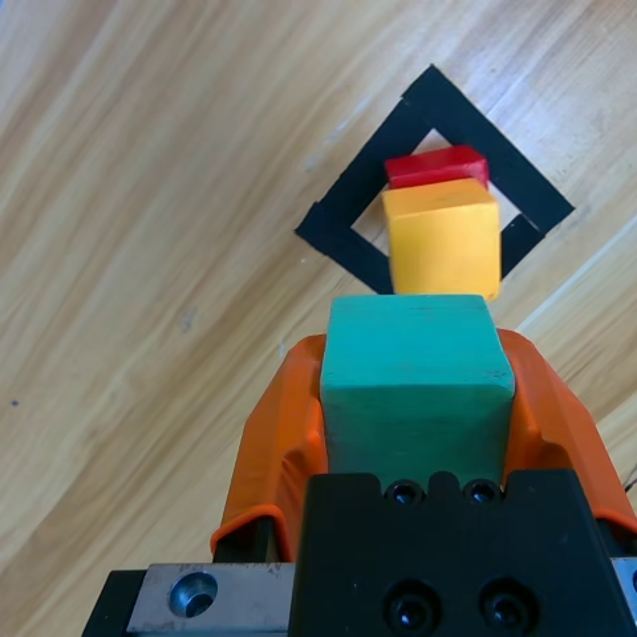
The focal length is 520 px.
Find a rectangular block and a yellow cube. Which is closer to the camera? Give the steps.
Rectangular block: at (446, 414), depth ≈ 11.2 cm
Yellow cube: at (443, 224), depth ≈ 18.7 cm
Comparison: 11.2 < 18.7
Closer to the camera: rectangular block
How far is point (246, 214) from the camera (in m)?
0.261
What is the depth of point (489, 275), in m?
0.196
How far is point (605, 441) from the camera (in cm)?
33.7
